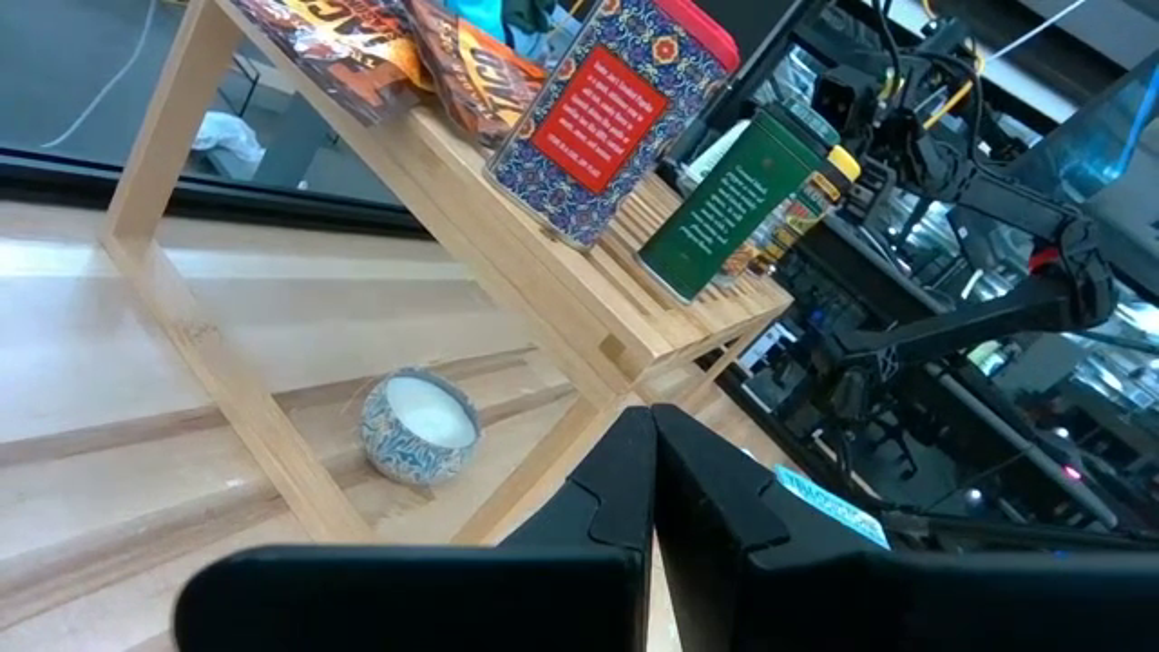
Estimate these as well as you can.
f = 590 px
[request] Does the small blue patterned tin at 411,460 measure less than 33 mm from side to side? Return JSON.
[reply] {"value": false}
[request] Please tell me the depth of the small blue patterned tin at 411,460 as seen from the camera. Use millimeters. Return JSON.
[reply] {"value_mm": 292}
